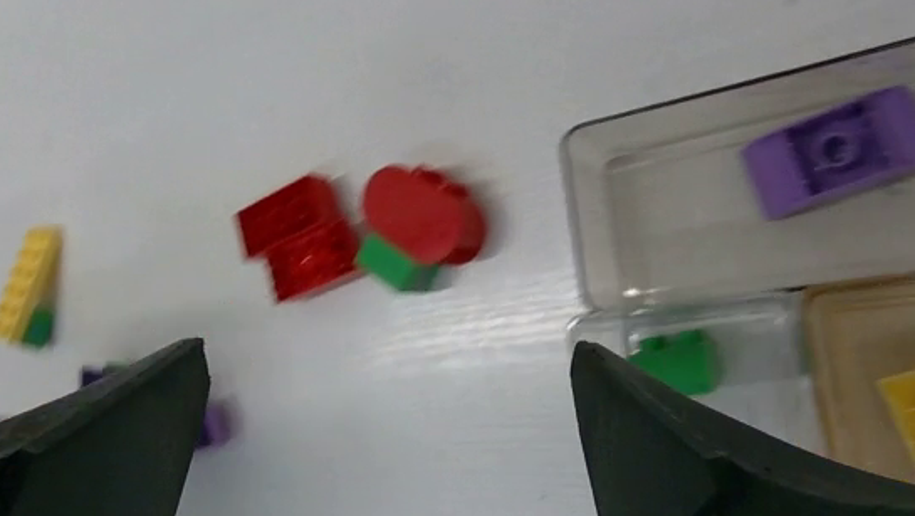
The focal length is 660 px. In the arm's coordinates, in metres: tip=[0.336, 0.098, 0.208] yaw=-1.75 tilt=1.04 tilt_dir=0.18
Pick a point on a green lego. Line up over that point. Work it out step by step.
Green lego: at (376, 256)
Spot straight below the gripper: (613, 336)
Gap right in the image: about -0.112 m
Gap up in the image: about 0.041 m
Image right, in the arm's axes = (cos(yaw), sin(yaw)) = (cos(-1.75), sin(-1.75)) = (-0.178, -0.984)
Image up, in the arm's axes = (-sin(yaw), cos(yaw)) = (0.984, -0.178)
Move = gap right * image right + gap up * image up = -0.112 * (-0.178, -0.984) + 0.041 * (0.984, -0.178) = (0.060, 0.103) m
Target = tip + move = (0.336, 0.098) + (0.060, 0.103) = (0.396, 0.201) m
Distance to move = sqrt(0.060^2 + 0.103^2) = 0.119 m
Lined up already (within 0.02 m)? 0.119 >= 0.02, so no
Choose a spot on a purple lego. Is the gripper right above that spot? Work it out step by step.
Purple lego: at (865, 143)
Spot straight below the gripper: (613, 336)
Gap right in the image: about 0.101 m
Gap up in the image: about 0.074 m
Image right, in the arm's axes = (cos(yaw), sin(yaw)) = (cos(-1.75), sin(-1.75)) = (-0.178, -0.984)
Image up, in the arm's axes = (-sin(yaw), cos(yaw)) = (0.984, -0.178)
Move = gap right * image right + gap up * image up = 0.101 * (-0.178, -0.984) + 0.074 * (0.984, -0.178) = (0.055, -0.113) m
Target = tip + move = (0.336, 0.098) + (0.055, -0.113) = (0.391, -0.015) m
Distance to move = sqrt(0.055^2 + (-0.113)^2) = 0.126 m
Lined up (within 0.02 m)? 0.126 >= 0.02, so no
